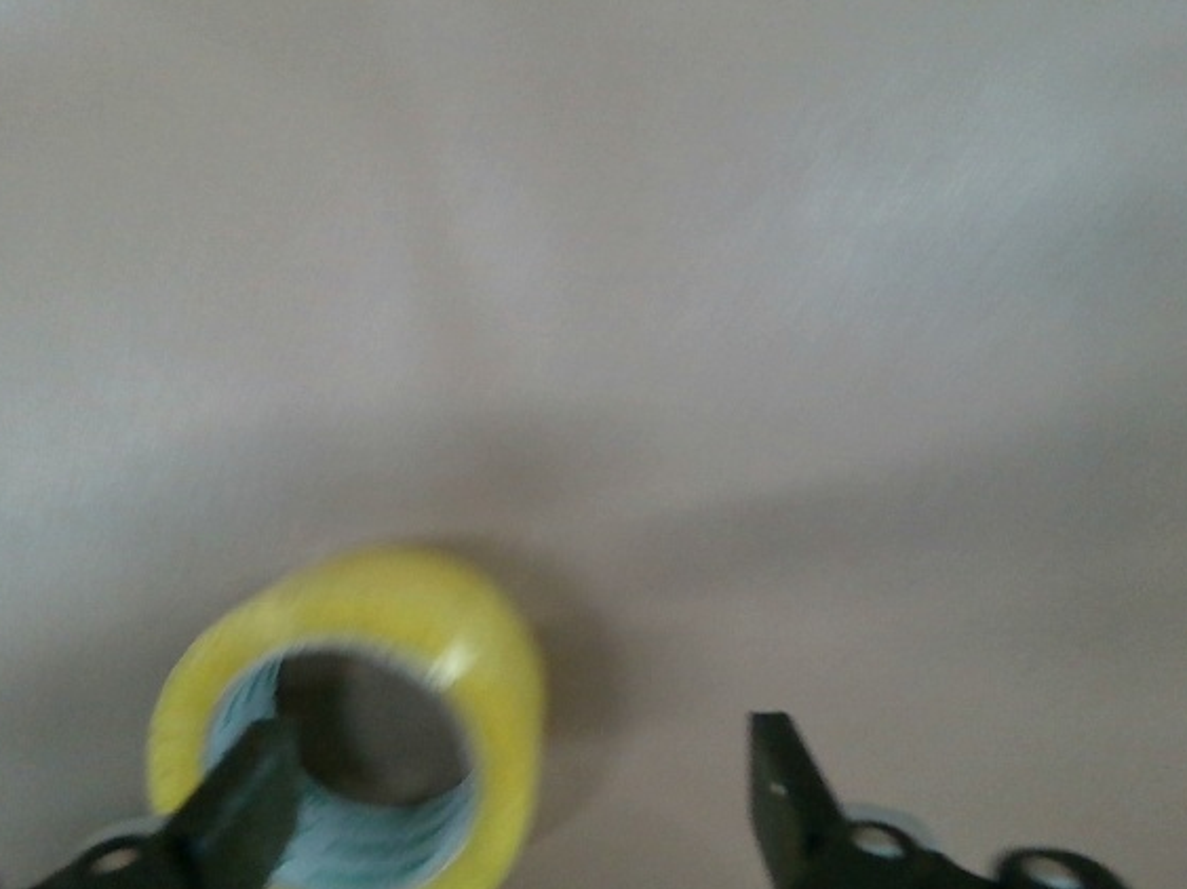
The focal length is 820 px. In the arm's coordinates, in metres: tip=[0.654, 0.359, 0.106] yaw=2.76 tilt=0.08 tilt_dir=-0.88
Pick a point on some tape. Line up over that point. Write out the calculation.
Tape: at (460, 654)
Spot straight below the gripper: (564, 598)
Offset right in the picture ≈ -0.024 m
Offset up in the picture ≈ -0.003 m
Picture right, in the arm's axes = (cos(yaw), sin(yaw)) = (cos(2.76), sin(2.76)) = (-0.928, 0.372)
Picture up, in the arm's axes = (-sin(yaw), cos(yaw)) = (-0.372, -0.928)
Move = offset right × picture right + offset up × picture up = -0.024 × (-0.928, 0.372) + (-0.003) × (-0.372, -0.928) = (0.023, -0.006) m
Target = tip + move = (0.654, 0.359) + (0.023, -0.006) = (0.677, 0.353) m
Length of the move = √(0.023² + (-0.006)²) = 0.024 m
Lined up before moving (within 0.02 m)? 0.024 ≥ 0.02, so no
